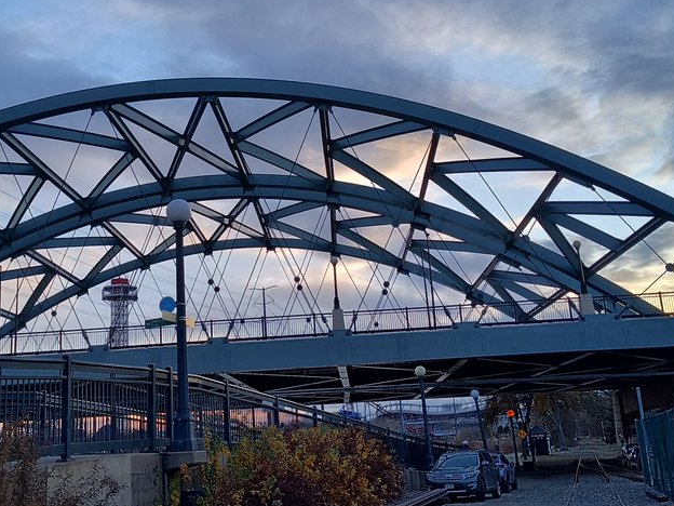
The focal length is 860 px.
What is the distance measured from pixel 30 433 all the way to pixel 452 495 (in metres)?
21.5

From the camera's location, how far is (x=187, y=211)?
13.8 m

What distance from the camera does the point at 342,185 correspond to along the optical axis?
45.0 m

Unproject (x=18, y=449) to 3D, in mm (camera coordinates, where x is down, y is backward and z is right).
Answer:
(1905, -8204, -3092)

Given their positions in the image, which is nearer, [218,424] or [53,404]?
[53,404]

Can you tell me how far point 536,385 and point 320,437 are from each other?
4559cm

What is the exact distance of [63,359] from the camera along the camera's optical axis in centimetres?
1091

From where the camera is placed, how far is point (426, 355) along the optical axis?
43.6 metres

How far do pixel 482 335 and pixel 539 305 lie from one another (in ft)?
18.6

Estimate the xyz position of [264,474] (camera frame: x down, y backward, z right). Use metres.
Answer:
(3.44, -13.52, -1.16)

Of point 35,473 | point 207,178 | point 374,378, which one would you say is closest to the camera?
point 35,473

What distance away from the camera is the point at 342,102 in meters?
38.4

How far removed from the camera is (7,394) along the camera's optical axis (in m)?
10.3

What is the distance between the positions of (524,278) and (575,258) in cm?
928

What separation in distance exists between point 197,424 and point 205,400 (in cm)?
90

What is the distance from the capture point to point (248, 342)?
4550 cm

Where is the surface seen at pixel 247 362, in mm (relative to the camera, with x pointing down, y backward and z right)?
(5761, -45268, -4737)

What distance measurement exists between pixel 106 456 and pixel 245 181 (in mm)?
34214

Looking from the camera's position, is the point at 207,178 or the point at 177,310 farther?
the point at 207,178

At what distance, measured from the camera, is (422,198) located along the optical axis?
4270cm

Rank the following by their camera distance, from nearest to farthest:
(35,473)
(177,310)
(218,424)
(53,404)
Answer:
(35,473) < (53,404) < (177,310) < (218,424)

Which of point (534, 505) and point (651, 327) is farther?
point (651, 327)

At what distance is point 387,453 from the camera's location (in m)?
22.5
